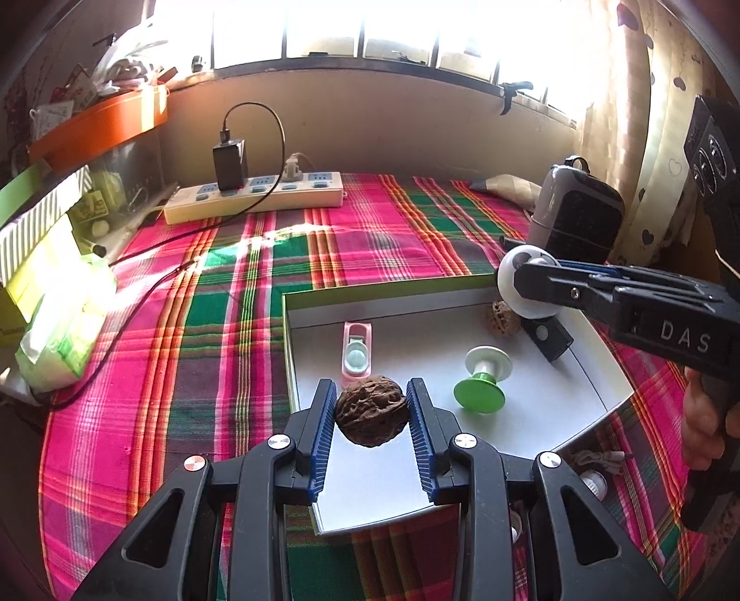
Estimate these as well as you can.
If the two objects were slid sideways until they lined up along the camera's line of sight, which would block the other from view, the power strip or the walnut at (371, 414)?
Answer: the walnut
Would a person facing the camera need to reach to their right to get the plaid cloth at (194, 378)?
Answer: yes
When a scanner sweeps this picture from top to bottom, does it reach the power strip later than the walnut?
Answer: no
